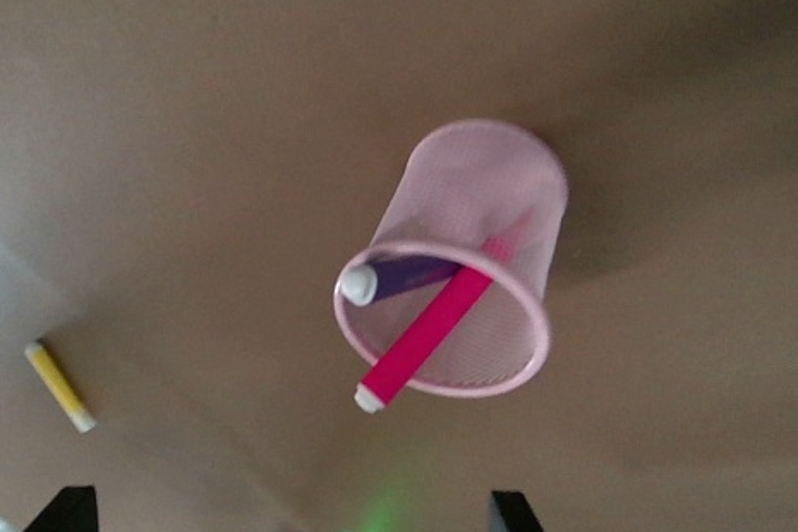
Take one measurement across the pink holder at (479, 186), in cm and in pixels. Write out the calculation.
True size ≈ 12.7 cm
Edge pixels: (432, 393), (465, 121)
Apparent size = sqrt((465 - 432)^2 + (393 - 121)^2) = 274 px
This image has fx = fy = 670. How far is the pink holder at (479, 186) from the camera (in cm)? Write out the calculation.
Distance from the camera = focal length * true size / apparent size = 670 * 12.7 / 274 = 31.1 cm
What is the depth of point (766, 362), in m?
0.350
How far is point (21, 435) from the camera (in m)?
0.817
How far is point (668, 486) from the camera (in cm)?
44.9
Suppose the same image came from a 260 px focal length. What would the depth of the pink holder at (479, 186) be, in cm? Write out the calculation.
Distance from the camera = focal length * true size / apparent size = 260 * 12.7 / 274 = 12.1 cm
